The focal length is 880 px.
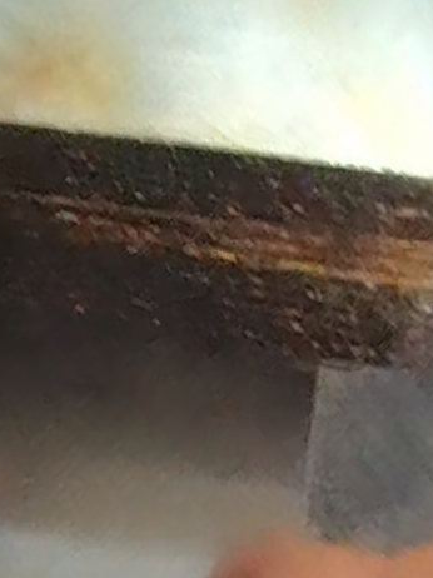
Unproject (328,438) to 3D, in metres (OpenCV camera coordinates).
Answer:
(0.178, 0.236, 1.404)

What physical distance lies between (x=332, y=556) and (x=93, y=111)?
28.9cm

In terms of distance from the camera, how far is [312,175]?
479 mm

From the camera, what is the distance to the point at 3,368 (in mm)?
655

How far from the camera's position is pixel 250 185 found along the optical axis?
495 millimetres

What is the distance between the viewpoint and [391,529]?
138.3 centimetres

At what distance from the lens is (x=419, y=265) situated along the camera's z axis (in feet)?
1.720

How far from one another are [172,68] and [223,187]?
108 millimetres

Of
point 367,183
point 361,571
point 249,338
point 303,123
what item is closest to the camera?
point 361,571

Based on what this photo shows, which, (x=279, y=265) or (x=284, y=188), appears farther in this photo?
(x=279, y=265)

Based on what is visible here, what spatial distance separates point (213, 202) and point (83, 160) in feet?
0.256

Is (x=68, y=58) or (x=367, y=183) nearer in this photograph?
(x=367, y=183)

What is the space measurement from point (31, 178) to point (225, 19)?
7.07 inches

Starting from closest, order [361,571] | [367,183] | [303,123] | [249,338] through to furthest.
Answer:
[361,571] < [367,183] < [303,123] < [249,338]

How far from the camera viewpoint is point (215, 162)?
1.594 feet

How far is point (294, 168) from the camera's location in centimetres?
47.8

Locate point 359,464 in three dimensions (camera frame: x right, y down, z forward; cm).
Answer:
(22.9, 27.9, 141.3)

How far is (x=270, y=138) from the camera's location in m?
0.527

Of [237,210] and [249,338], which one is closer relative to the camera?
[237,210]

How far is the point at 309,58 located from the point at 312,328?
180 mm

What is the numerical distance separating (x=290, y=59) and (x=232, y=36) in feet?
0.144

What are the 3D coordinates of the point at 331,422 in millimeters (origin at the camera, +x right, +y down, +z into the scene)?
(184, 212, 1414)

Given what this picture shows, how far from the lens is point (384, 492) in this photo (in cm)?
140.6
